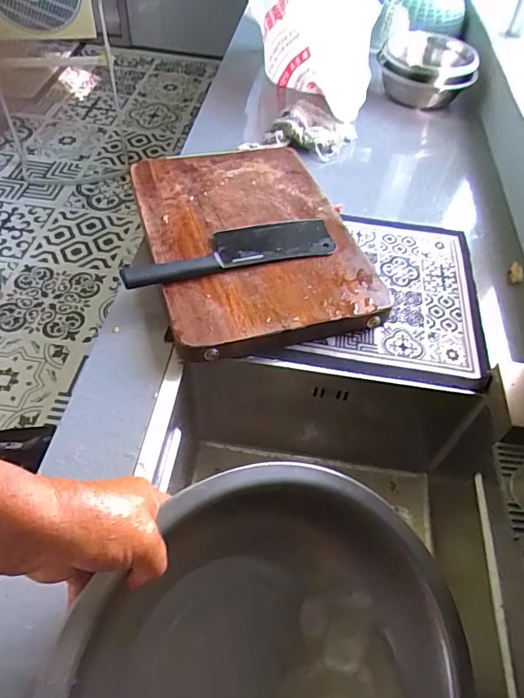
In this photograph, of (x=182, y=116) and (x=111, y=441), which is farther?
(x=182, y=116)

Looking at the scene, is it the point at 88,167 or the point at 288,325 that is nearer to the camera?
the point at 288,325

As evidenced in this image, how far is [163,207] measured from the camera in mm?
707

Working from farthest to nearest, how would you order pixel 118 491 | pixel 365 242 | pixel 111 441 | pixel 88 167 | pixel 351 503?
1. pixel 88 167
2. pixel 365 242
3. pixel 111 441
4. pixel 351 503
5. pixel 118 491

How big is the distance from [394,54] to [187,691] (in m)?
1.146

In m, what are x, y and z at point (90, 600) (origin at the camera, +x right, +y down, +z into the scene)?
(-0.110, 0.162, 0.316)

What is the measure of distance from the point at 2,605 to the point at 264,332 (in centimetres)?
35.9

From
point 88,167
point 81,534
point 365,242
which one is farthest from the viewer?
point 88,167

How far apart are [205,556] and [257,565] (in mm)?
54

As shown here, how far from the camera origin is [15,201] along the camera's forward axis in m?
2.048

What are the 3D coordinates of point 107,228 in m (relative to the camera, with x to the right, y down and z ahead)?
(-0.619, -0.485, 1.974)

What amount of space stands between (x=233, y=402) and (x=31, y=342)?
3.620 feet

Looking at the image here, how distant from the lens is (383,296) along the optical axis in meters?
0.626

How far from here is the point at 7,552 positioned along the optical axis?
27.9 centimetres

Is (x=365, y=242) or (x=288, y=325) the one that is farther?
(x=365, y=242)

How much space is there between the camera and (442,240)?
0.739 metres

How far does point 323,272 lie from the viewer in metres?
0.641

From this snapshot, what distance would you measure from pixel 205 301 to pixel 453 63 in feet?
2.636

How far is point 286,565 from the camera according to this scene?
467 mm

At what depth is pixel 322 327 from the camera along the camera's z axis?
0.594m

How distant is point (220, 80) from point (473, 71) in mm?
535

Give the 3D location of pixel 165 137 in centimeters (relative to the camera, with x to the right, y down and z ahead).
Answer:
(-49.0, -107.4, 250.0)

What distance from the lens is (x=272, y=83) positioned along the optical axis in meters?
1.042
